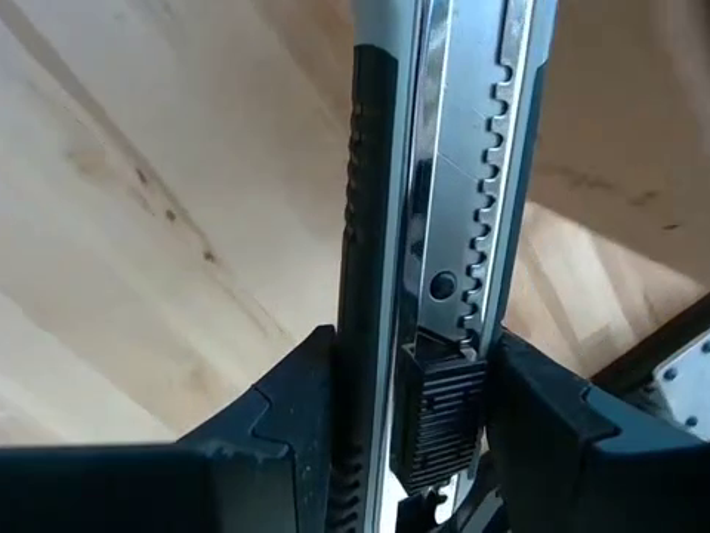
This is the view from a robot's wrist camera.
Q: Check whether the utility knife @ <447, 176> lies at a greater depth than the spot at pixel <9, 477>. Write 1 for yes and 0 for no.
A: 1
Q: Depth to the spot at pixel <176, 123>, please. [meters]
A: 0.218m
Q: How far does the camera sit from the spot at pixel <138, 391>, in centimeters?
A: 26.0cm
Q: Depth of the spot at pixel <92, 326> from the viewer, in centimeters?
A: 24.2cm
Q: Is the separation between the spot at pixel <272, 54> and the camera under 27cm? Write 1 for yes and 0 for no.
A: 1
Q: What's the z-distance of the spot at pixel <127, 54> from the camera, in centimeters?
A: 20.4cm
